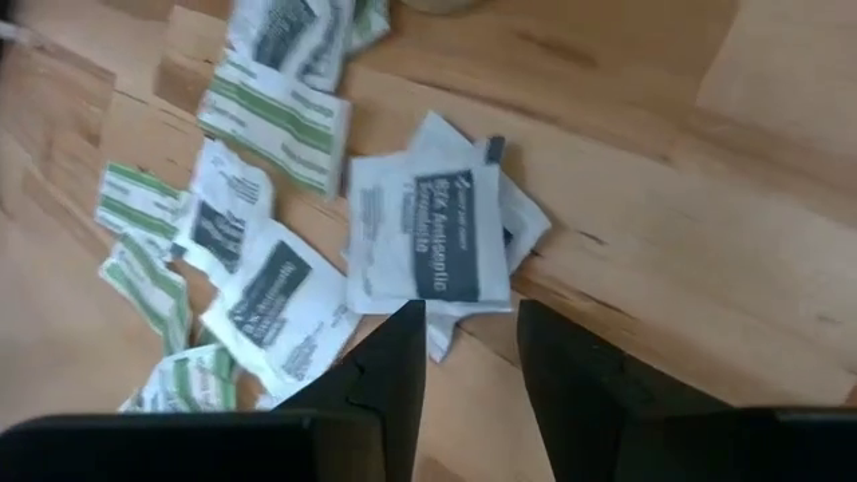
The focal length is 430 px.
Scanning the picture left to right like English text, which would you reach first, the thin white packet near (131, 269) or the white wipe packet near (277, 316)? the thin white packet
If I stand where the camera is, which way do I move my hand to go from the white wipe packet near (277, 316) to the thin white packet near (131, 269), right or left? left
